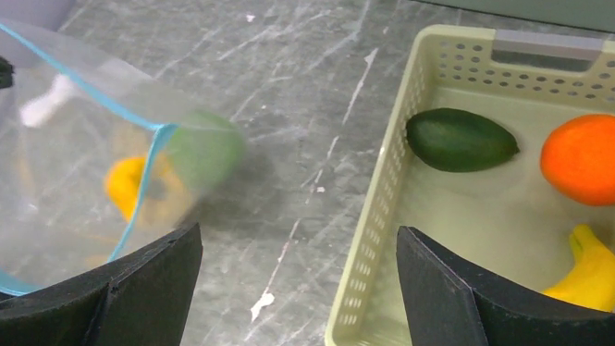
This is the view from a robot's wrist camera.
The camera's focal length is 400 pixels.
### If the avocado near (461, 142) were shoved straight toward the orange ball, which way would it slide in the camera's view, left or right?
right

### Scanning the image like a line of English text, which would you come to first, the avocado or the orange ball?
the avocado

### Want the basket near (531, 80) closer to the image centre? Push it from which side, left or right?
right

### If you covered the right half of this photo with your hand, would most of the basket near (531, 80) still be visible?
no

